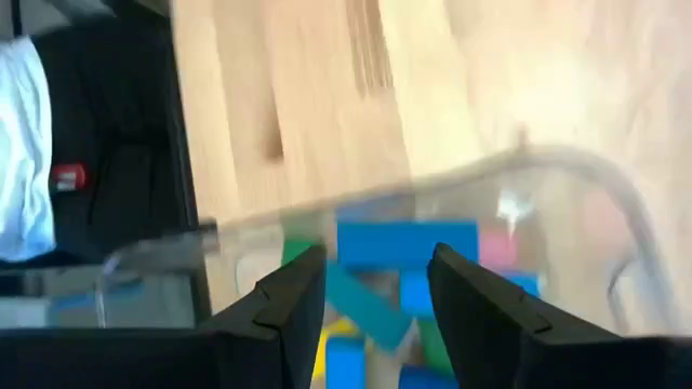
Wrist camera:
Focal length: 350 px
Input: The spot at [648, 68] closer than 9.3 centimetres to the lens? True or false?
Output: false
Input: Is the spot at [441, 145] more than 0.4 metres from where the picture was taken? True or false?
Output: false
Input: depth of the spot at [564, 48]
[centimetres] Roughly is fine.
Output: 21 centimetres
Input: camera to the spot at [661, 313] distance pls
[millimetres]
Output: 199 millimetres
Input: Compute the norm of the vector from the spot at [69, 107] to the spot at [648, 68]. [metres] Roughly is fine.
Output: 0.74 metres
